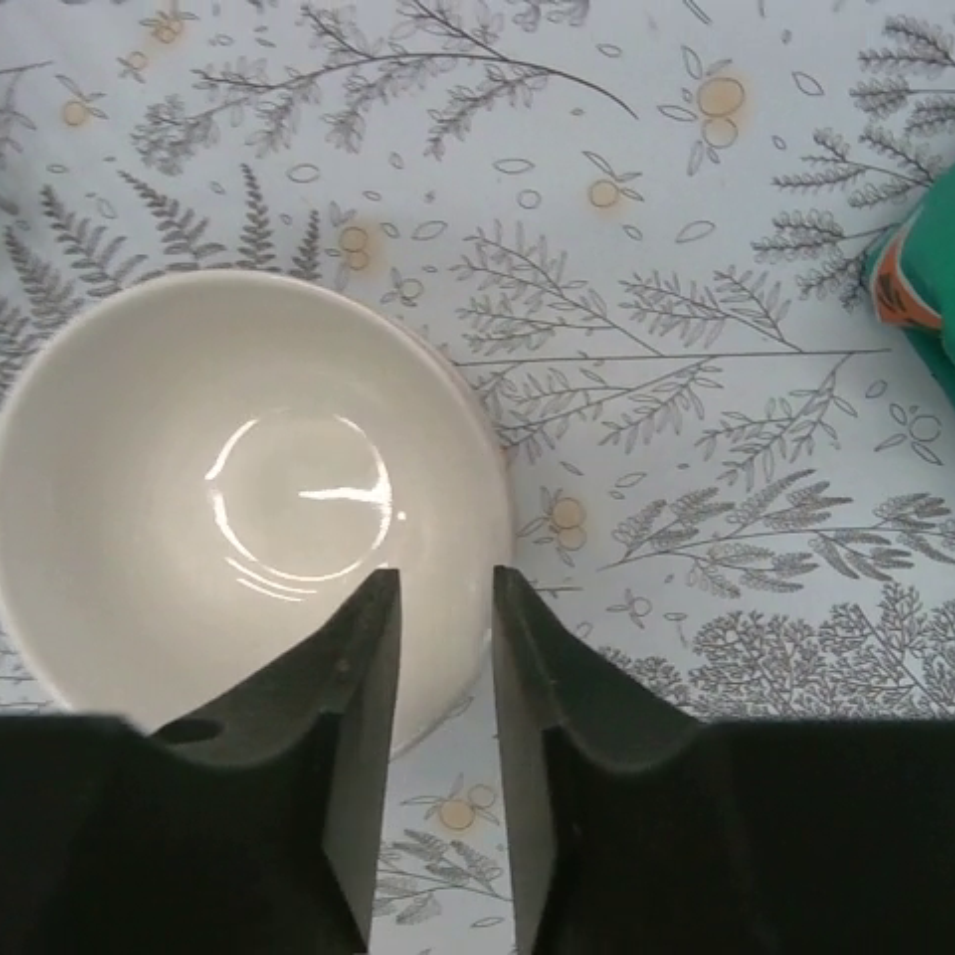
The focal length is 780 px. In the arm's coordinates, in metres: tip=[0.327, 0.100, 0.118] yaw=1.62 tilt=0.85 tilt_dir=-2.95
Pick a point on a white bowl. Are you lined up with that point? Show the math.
White bowl: at (227, 446)
Spot straight below the gripper: (472, 561)
Gap right in the picture ≈ -0.071 m
Gap up in the picture ≈ 0.028 m
Picture right, in the arm's axes = (cos(yaw), sin(yaw)) = (cos(1.62), sin(1.62)) = (-0.049, 0.999)
Picture up, in the arm's axes = (-sin(yaw), cos(yaw)) = (-0.999, -0.049)
Move = gap right × picture right + gap up × picture up = -0.071 × (-0.049, 0.999) + 0.028 × (-0.999, -0.049) = (-0.024, -0.072) m
New position = tip + move = (0.327, 0.100) + (-0.024, -0.072) = (0.303, 0.028) m
Length of the move = √((-0.024)² + (-0.072)²) = 0.076 m
Lined up (within 0.02 m)? 0.076 ≥ 0.02, so no
